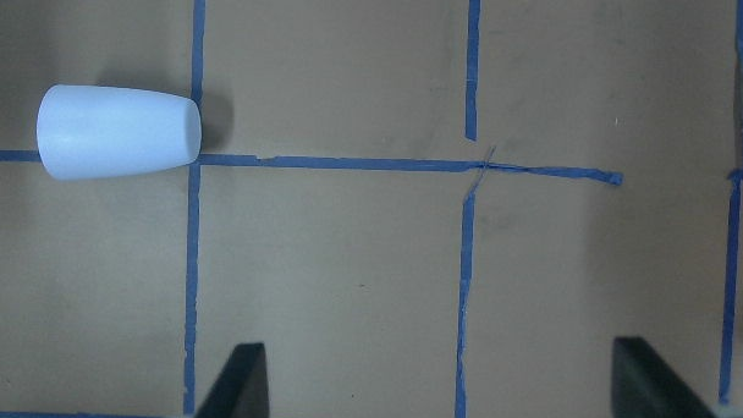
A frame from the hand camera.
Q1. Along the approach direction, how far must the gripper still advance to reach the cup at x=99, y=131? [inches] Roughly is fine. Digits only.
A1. 11

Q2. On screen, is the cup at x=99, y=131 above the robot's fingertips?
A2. yes

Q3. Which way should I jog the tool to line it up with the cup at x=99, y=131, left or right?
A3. left

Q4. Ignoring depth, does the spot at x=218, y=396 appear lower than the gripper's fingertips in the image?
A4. yes

